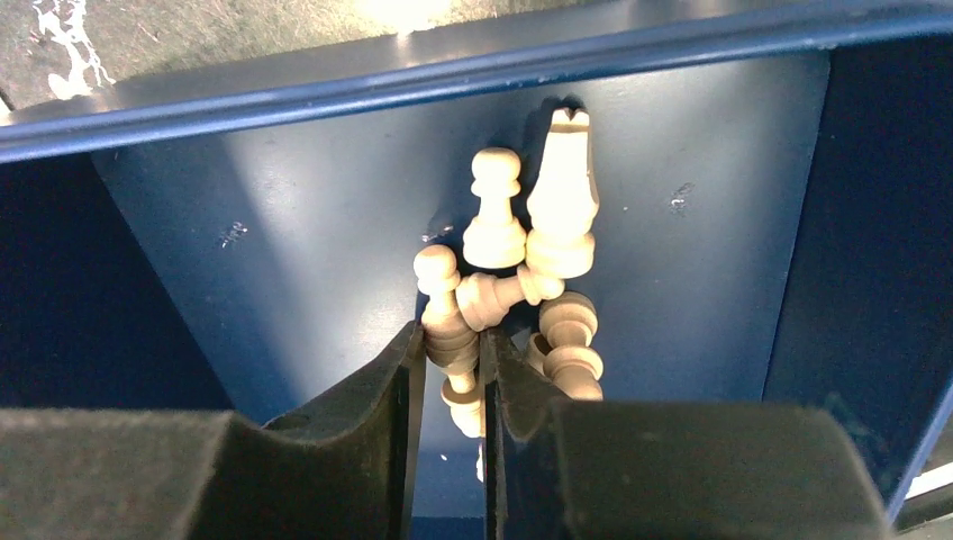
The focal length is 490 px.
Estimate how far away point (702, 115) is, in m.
0.110
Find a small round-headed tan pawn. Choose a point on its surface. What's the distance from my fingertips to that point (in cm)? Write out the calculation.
Where the fingertips would meet: at (451, 333), depth ≈ 14.9 cm
Small round-headed tan pawn: at (495, 235), depth ≈ 11.9 cm
Ahead = object depth - fingertip depth = 11.9 - 14.9 = -3.0 cm
Right of the fingertips ≈ 1.2 cm
Down from the fingertips ≈ -2.7 cm
Straight-line distance = √(ahead² + right² + down²) = √((-3.0)² + 1.2² + (-2.7)²) = 4.2 cm
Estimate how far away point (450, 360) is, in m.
0.142
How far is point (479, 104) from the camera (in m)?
0.114
